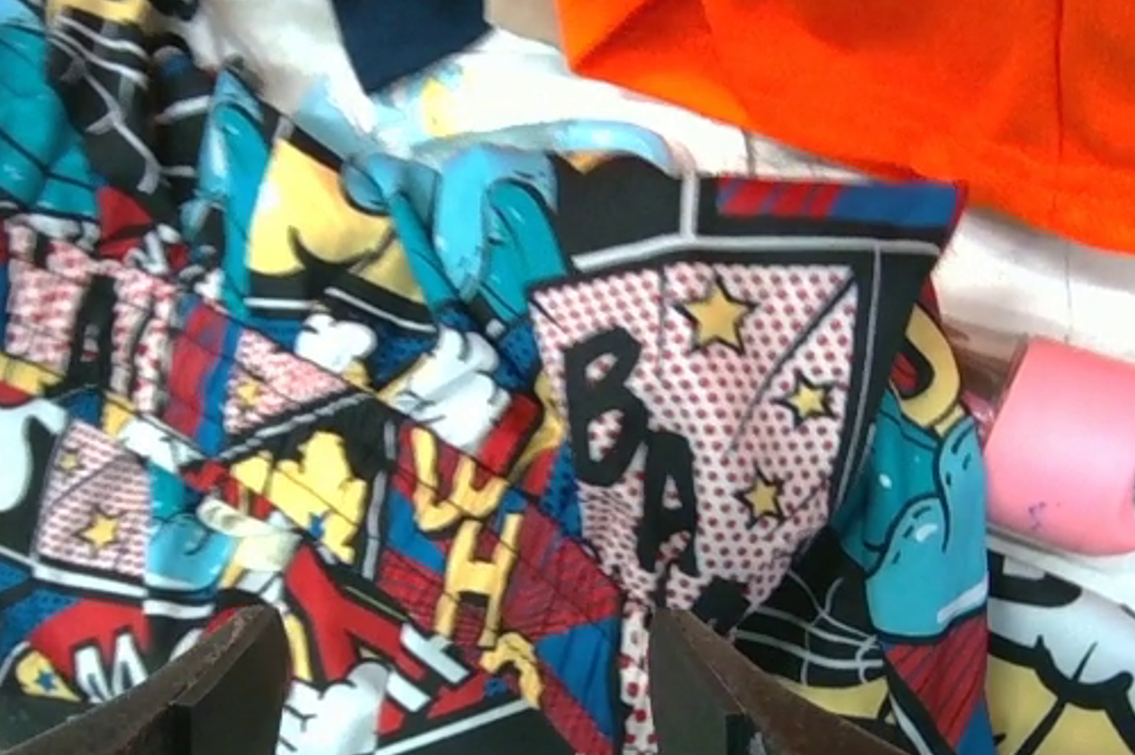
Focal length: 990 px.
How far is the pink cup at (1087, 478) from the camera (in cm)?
20.7
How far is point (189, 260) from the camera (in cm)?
31.4
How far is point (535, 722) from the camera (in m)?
0.278
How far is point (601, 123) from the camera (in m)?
0.278
